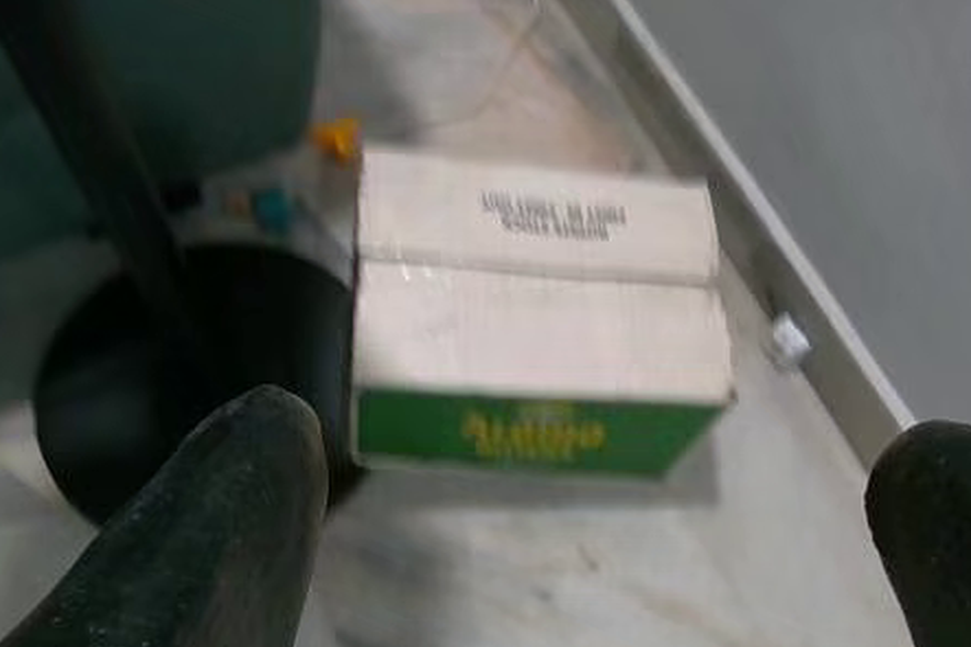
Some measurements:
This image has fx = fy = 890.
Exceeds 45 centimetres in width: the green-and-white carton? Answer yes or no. No
